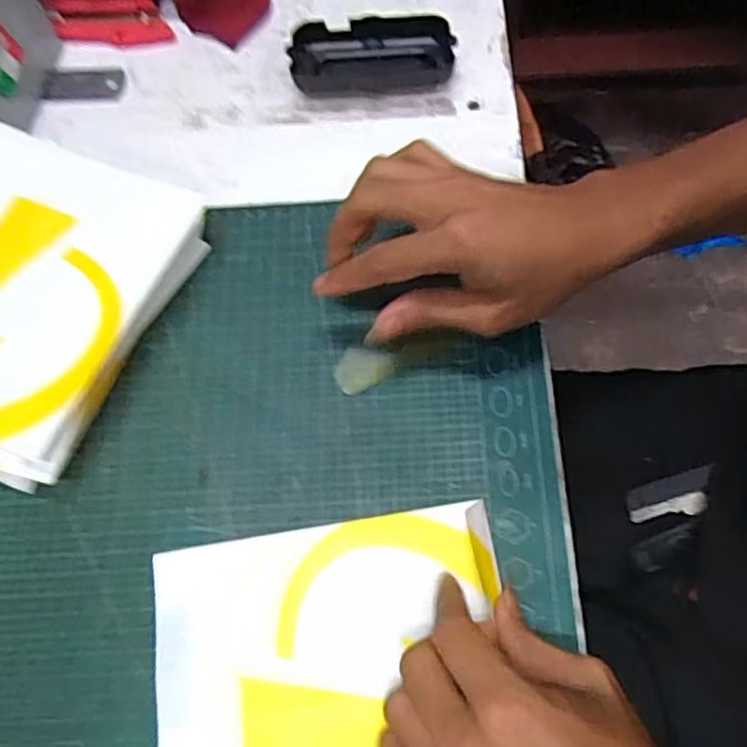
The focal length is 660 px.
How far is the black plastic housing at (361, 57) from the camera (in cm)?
45.9
